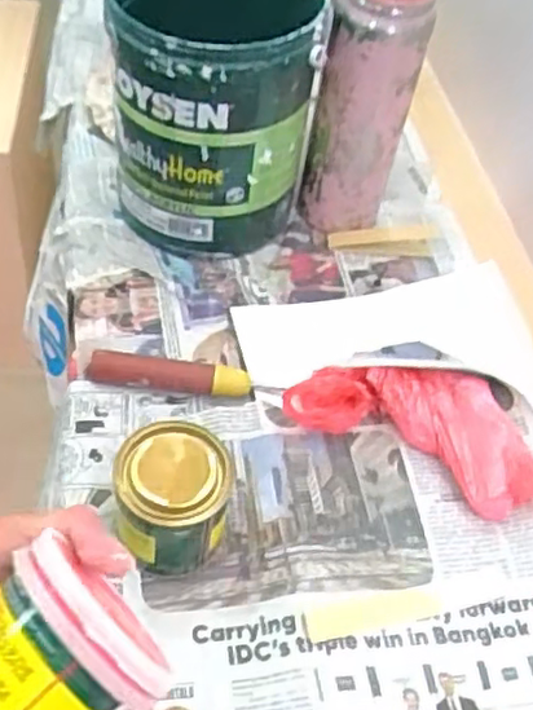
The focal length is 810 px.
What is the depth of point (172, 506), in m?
0.48
